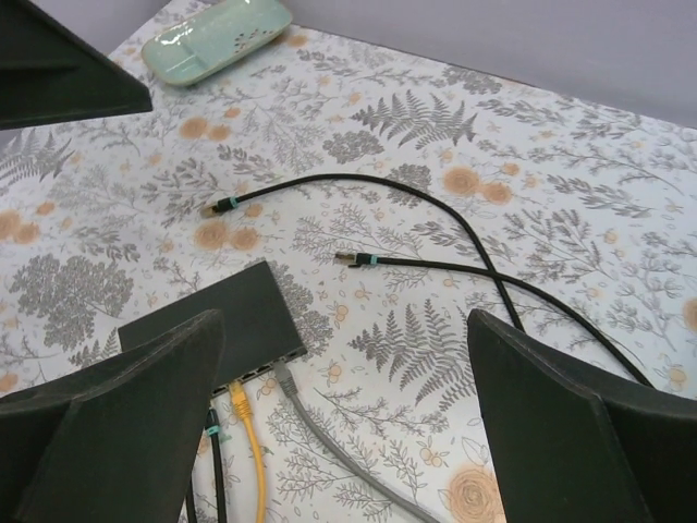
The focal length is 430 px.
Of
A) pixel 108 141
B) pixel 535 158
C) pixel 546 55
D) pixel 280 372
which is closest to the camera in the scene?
pixel 280 372

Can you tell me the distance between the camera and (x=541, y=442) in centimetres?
9.1

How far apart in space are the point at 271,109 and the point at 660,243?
477 millimetres

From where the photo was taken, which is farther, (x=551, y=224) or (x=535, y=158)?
(x=535, y=158)

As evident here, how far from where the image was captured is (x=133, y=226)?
0.503 meters

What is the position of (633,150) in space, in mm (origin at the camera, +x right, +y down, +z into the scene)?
(319, -129, 475)

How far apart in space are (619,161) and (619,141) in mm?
32

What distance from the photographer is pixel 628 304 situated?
39.4cm

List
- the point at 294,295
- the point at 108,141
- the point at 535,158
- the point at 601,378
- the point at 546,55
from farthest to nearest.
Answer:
1. the point at 108,141
2. the point at 546,55
3. the point at 535,158
4. the point at 294,295
5. the point at 601,378

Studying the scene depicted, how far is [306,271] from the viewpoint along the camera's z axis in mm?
448

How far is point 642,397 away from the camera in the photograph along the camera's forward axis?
7.6cm

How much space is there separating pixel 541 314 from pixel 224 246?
33.3cm

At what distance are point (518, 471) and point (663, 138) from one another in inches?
20.76

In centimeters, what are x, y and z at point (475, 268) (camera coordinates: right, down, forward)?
(12.4, 0.2, 42.0)

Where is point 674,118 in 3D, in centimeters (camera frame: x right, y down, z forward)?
(38.4, -17.4, 49.8)

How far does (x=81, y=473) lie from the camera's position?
0.070m

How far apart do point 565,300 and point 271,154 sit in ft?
1.216

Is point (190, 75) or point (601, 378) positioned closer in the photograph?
point (601, 378)

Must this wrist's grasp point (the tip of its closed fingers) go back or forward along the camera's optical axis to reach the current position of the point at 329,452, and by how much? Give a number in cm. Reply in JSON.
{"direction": "forward", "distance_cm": 21.4}

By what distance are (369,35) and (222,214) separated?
0.355 m

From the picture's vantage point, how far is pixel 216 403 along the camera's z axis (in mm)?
393

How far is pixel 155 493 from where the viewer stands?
9.7 centimetres

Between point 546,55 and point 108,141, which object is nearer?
point 546,55

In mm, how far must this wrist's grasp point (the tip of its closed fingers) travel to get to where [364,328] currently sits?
266

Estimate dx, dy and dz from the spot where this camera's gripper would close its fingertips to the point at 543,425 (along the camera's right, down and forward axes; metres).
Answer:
(0.043, 0.014, -0.060)

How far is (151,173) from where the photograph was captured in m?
0.540

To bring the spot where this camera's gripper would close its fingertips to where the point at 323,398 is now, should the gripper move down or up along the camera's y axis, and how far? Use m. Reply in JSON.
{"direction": "down", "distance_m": 0.100}
